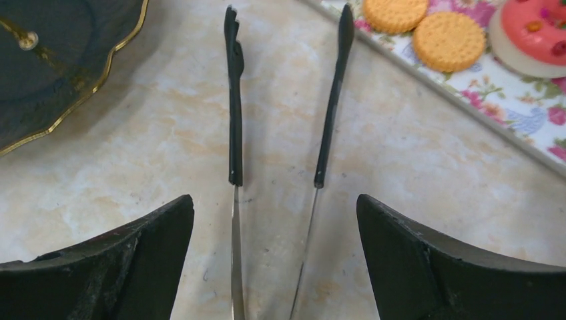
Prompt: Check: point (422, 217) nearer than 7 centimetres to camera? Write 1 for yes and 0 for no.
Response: 0

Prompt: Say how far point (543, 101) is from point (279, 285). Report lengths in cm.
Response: Roughly 21.5 centimetres

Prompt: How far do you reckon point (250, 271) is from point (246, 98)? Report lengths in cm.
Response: Roughly 12.2 centimetres

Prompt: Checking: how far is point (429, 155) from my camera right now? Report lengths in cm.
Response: Roughly 19.1 centimetres

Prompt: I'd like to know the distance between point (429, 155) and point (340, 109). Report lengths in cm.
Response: Roughly 6.8 centimetres

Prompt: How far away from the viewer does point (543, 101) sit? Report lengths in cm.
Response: Roughly 19.5 centimetres

